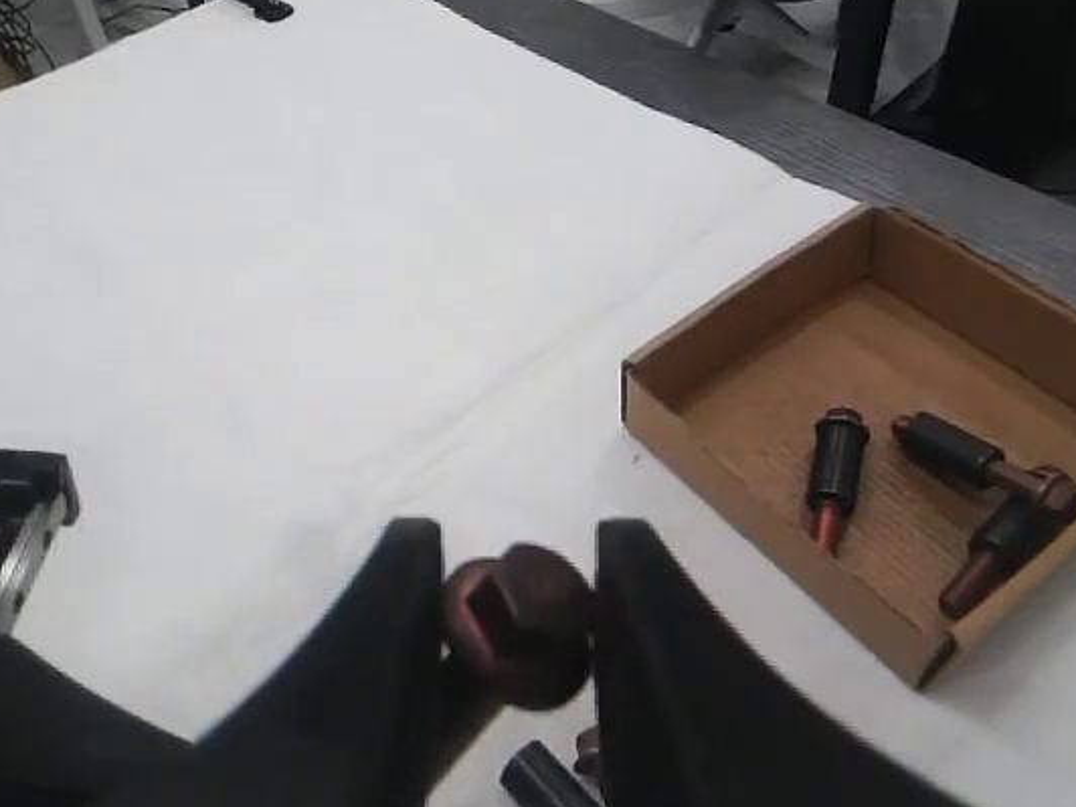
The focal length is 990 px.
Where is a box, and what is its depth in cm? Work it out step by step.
Pixel: (761, 460)
Opposite edges: (757, 270), (1069, 555)
Size in the image = sqrt((1069 - 757)**2 + (555 - 270)**2) = 423 px
Actual size ~ 15.6 cm
Depth = focal length * actual size / size in the image = 990 * 15.6 / 423 = 36.5 cm
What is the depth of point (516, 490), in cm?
39.9
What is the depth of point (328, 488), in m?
0.40
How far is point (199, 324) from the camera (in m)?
0.47
